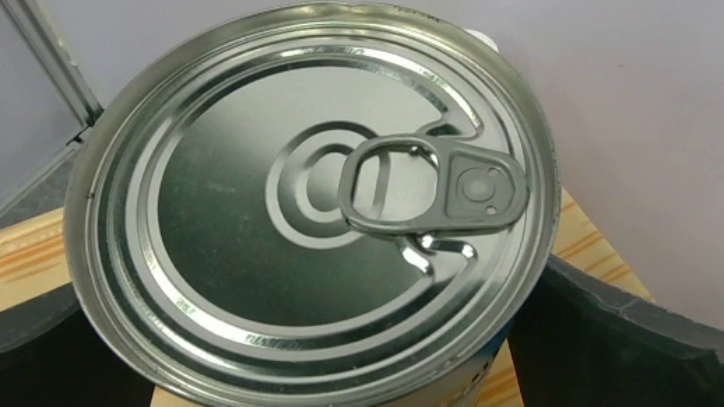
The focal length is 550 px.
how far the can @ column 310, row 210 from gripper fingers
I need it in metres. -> 0.060
